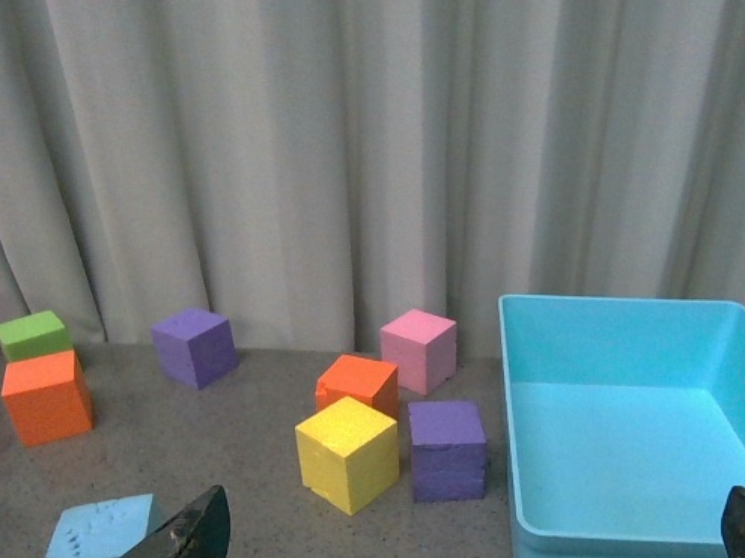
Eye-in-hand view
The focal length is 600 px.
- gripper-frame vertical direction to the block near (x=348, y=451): down
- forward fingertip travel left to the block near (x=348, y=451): 29 cm
